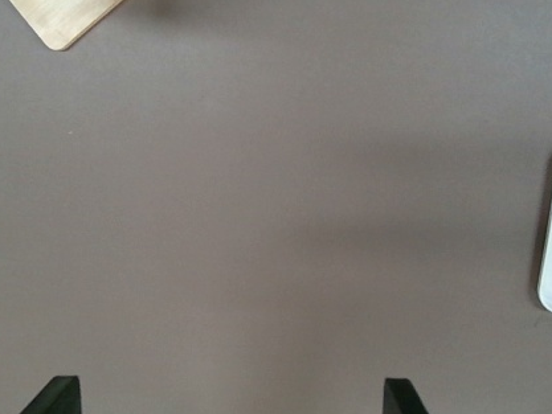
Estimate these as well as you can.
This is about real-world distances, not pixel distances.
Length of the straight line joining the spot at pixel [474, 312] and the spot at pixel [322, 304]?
7.7 in
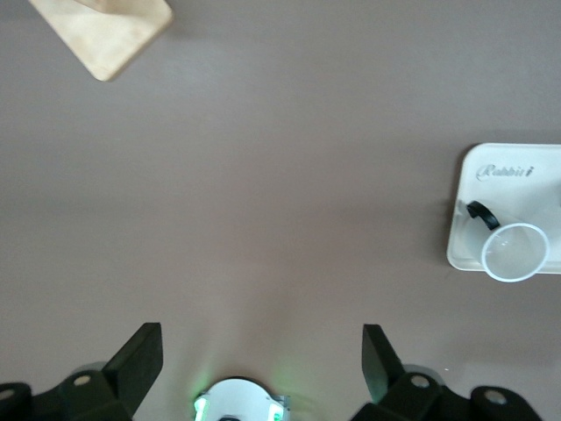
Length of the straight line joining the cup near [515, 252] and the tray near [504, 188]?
4.3 in
